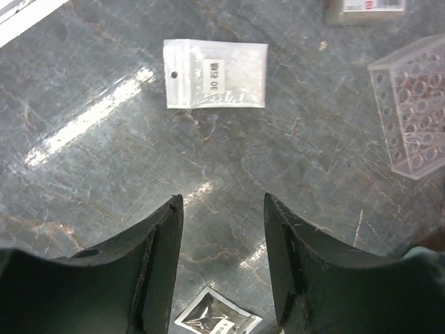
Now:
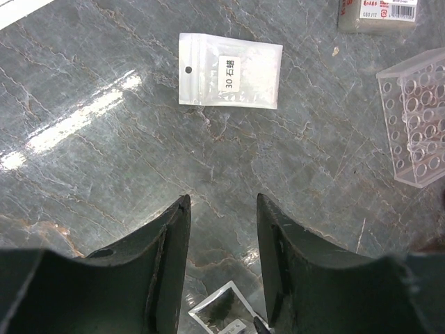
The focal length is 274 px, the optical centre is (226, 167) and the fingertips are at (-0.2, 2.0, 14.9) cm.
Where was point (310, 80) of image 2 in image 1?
[298, 76]
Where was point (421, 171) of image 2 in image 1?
[416, 163]
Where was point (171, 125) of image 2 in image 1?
[161, 128]
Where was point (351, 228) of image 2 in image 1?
[348, 220]
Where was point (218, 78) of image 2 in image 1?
[203, 81]
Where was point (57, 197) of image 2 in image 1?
[60, 200]
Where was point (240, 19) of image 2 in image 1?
[222, 21]
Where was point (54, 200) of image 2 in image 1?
[57, 202]
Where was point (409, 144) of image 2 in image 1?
[403, 136]
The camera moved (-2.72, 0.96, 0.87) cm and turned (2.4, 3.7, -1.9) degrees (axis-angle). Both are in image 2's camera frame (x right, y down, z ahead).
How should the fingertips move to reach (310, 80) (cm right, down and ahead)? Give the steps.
In image 1: (298, 76)
Lens distortion: small
Without the rotation = (298, 76) rotated by (-2.4, -3.7, 1.9) degrees = (281, 92)
Parallax in x = 281 - 310 = -29 px
Pixels from centre = 281 - 226 = 55 px
Depth = (focal length * move right - pixels from centre * move ahead) / parallax = (274 * (-2.72) - 55 * 0.87) / (-29) = (-745.28 - 47.85) / (-29) = -793.13 / (-29) = 27.3 cm
Right of the camera = (x - centre x) * depth / focal length = (310 - 226) * 27.3 / 274 = 8.4 cm
Down from the camera = (y - centre y) * depth / focal length = (80 - 167) * 27.3 / 274 = -8.7 cm
From the fingertips = (right, down, depth) - fingertips = (8.4, -8.7, 27.3) - (-0.2, 2.0, 14.9) = (8.6, -10.7, 12.4) cm
Between the fingers? no
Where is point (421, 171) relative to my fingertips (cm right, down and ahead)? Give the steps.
In image 1: (416, 163)
Lens distortion: small
Without the rotation = (416, 163) rotated by (-2.4, -3.7, 1.9) degrees = (391, 180)
Parallax in x = 391 - 421 = -30 px
Pixels from centre = 391 - 226 = 165 px
Depth = (focal length * move right - pixels from centre * move ahead) / parallax = (274 * (-2.72) - 165 * 0.87) / (-30) = (-745.28 - 143.55) / (-30) = -888.83 / (-30) = 29.6 cm
Right of the camera ~ 21.3 cm
Down from the camera ~ 0.4 cm
From the fingertips = (right, down, depth) - fingertips = (21.3, 0.4, 29.6) - (-0.2, 2.0, 14.9) = (21.5, -1.6, 14.7) cm
Between the fingers? no
